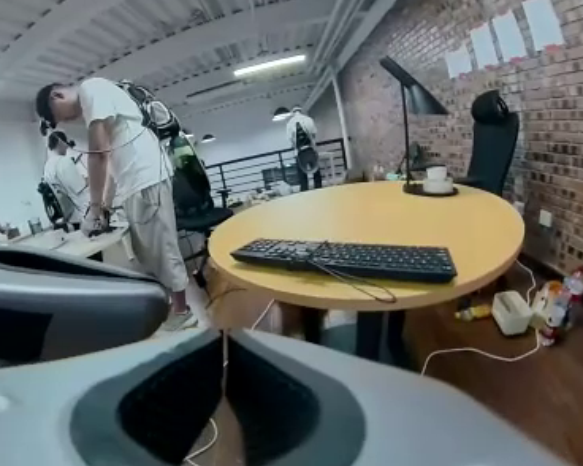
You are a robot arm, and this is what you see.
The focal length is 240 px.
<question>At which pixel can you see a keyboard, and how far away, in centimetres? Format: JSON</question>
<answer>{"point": [346, 260], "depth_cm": 45}</answer>
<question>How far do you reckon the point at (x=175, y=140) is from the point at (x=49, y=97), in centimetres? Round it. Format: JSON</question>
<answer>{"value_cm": 76}</answer>
